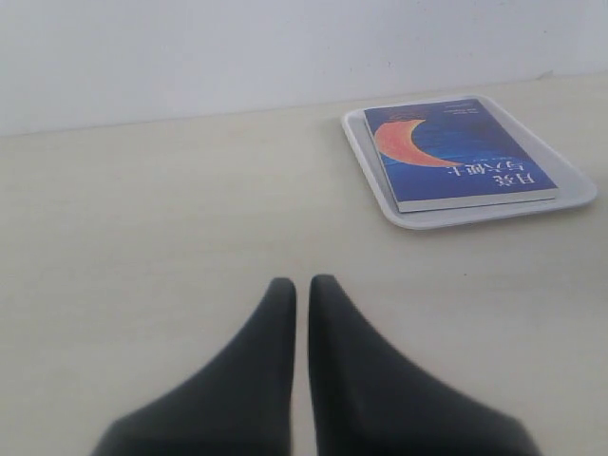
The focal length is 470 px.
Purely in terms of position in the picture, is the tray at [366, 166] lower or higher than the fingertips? Higher.
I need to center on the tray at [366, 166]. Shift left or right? Right.
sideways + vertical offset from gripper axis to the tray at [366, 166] 2.6in to the right and 2.5in down.
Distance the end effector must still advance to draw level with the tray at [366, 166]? 15.1in.
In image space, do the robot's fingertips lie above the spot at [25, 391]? Yes.
